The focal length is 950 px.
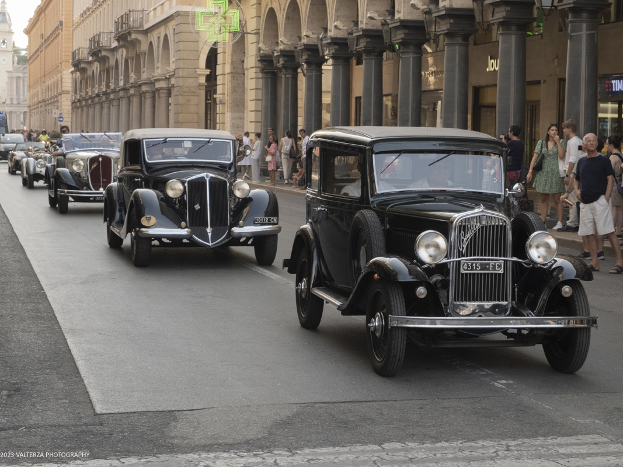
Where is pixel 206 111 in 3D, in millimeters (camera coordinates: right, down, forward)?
(-5399, -6285, 49044)

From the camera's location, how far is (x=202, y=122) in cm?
4833

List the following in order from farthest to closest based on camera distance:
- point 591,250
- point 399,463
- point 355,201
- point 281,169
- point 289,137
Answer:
1. point 281,169
2. point 289,137
3. point 591,250
4. point 355,201
5. point 399,463

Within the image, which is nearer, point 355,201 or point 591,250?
point 355,201

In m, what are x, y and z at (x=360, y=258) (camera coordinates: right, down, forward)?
(0.37, 0.19, 7.13)

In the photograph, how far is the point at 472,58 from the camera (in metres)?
28.0

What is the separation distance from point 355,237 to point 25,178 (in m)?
25.0

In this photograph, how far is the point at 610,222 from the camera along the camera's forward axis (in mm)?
11734

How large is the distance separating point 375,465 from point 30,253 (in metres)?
9.64

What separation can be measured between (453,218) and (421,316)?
716mm

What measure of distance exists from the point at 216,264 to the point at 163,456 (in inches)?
305

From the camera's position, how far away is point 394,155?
7344 millimetres

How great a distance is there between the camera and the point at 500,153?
7.52m

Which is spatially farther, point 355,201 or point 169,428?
point 355,201

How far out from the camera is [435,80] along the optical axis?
3000cm

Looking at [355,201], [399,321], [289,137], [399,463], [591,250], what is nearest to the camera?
[399,463]

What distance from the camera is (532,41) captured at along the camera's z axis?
24864mm

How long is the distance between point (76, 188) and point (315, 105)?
1316cm

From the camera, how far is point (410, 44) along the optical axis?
2505cm

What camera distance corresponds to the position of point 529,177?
1595 cm

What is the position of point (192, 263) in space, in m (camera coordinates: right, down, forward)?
(-1.54, 0.39, 12.42)

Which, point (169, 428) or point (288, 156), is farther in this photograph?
point (288, 156)

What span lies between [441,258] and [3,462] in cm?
309
